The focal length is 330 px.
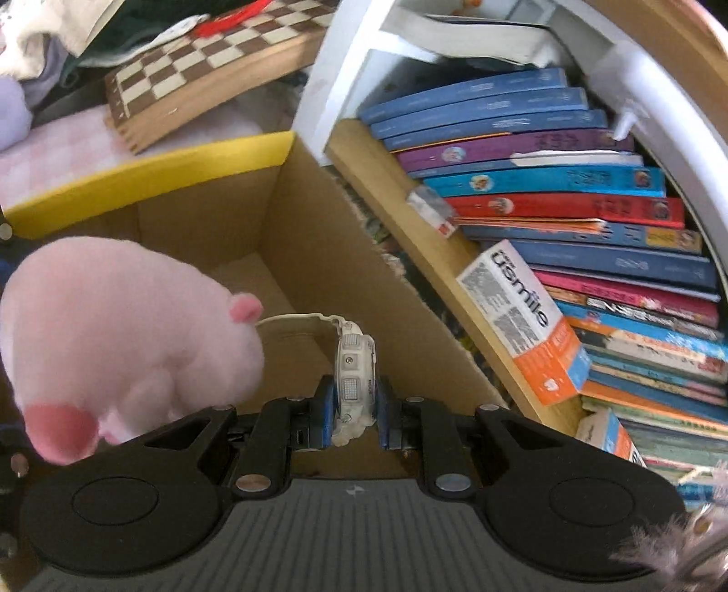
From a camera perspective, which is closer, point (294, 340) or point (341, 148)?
point (294, 340)

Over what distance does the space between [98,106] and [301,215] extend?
1.169 ft

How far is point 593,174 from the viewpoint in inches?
8.09

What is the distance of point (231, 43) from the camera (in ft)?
0.848

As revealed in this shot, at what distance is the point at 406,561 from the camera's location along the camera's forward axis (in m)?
0.038

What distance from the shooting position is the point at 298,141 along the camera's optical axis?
0.589ft

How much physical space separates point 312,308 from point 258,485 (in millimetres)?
179

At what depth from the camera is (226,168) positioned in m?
0.168

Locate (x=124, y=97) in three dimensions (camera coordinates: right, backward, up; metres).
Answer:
(-0.230, -0.239, 0.208)

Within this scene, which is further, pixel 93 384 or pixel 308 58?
pixel 308 58

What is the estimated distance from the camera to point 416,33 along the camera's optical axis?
0.215m

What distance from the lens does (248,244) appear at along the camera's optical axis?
0.251m

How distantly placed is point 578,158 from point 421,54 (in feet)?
0.584

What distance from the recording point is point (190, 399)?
96 mm

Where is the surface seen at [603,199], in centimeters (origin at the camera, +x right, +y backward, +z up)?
(20.1, -20.7, 8.2)

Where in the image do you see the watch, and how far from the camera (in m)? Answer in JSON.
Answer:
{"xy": [352, 378], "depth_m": 0.126}

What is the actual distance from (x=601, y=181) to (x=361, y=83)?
263mm
